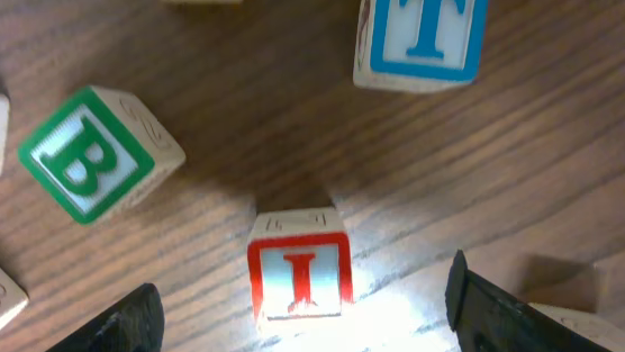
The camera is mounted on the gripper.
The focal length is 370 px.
* **point (135, 190) camera distance (metres):** 0.11
* **point (220, 109) camera range (metres):** 0.13
* **estimated depth of point (496, 29) (metres):** 0.13
* **point (410, 318) depth (metres):** 0.14
* **depth reading for point (474, 110) (metres):** 0.13
* **point (56, 33) range from camera (metres):** 0.12
* **distance camera to point (383, 192) (metres):** 0.14
